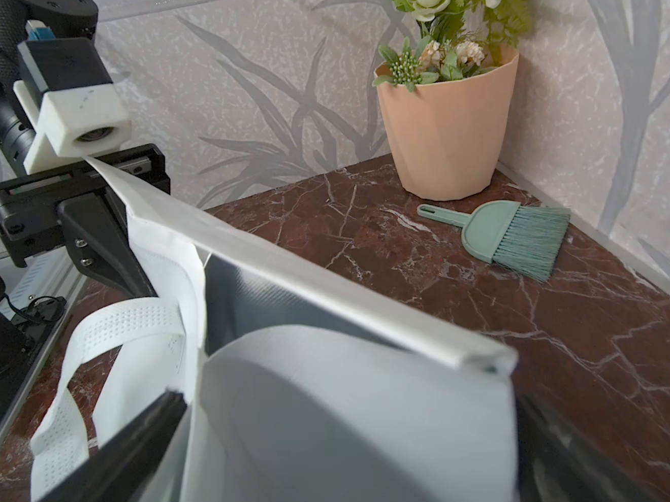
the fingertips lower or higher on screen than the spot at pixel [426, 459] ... higher
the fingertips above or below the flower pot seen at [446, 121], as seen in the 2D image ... below
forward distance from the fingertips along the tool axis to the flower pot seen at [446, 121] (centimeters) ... 38.9
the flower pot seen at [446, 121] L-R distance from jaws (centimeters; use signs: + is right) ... +12.8
